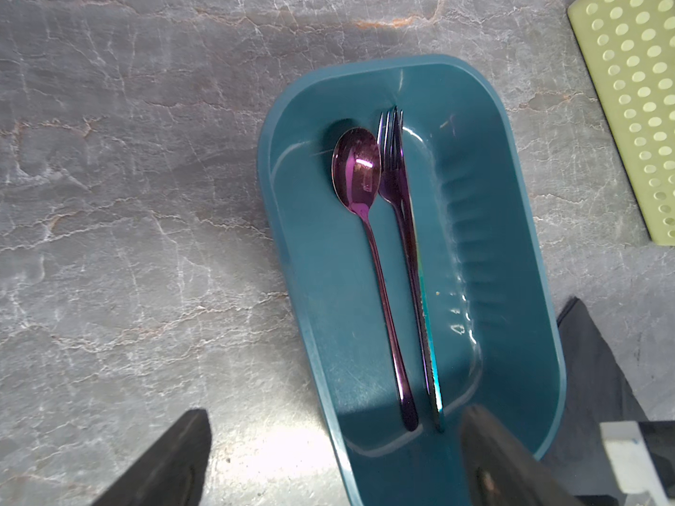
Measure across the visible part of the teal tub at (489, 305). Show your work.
Actual size ~ 24.5 cm
Edges: (362, 63), (468, 495)
Size in pixels = sqrt((468 - 362)**2 + (495 - 63)**2) = 445 px
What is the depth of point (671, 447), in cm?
18.1
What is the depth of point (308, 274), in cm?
21.7
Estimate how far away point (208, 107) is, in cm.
20.3
